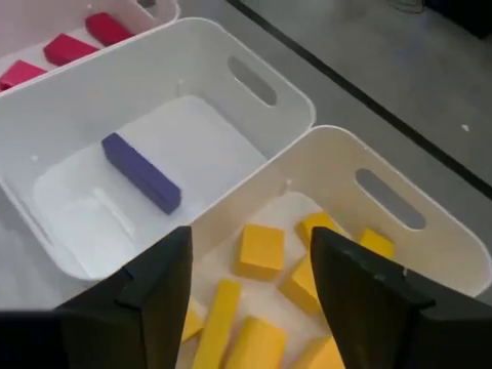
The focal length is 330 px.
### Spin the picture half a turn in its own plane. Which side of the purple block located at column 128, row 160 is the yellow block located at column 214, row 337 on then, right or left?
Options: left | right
left

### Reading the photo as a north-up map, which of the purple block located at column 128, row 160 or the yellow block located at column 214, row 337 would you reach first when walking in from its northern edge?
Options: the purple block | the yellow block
the purple block

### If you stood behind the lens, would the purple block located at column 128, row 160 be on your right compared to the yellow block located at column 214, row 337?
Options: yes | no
no

